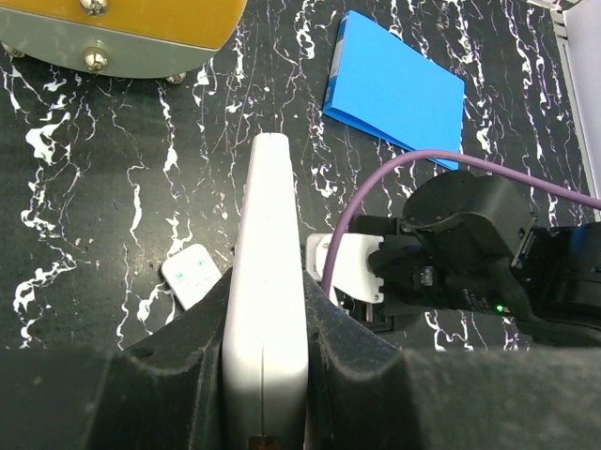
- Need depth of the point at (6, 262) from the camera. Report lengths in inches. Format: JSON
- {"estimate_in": 13.8}
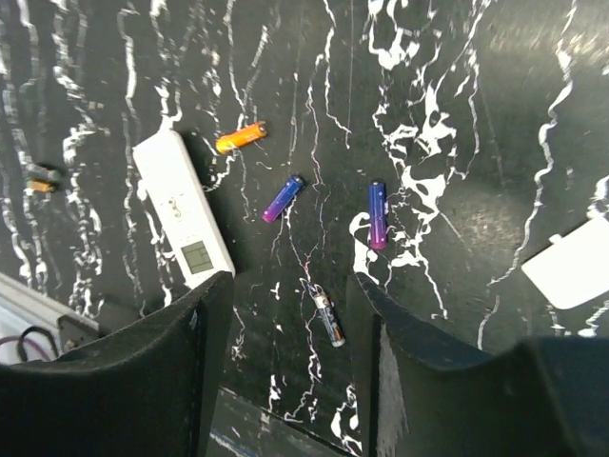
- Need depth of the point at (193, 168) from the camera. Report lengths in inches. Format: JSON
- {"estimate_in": 13.1}
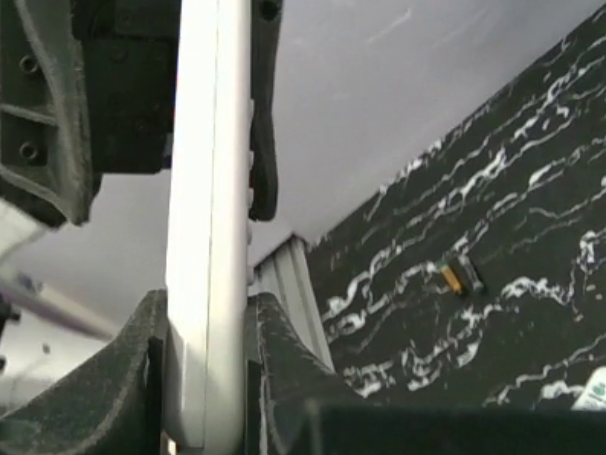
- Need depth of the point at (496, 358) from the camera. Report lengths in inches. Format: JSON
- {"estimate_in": 23.3}
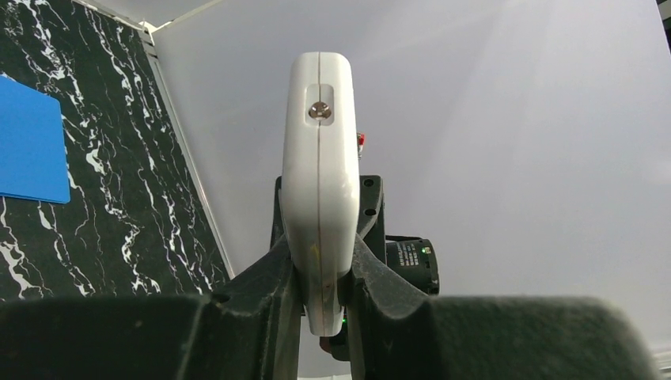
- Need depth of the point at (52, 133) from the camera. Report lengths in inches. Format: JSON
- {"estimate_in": 18.4}
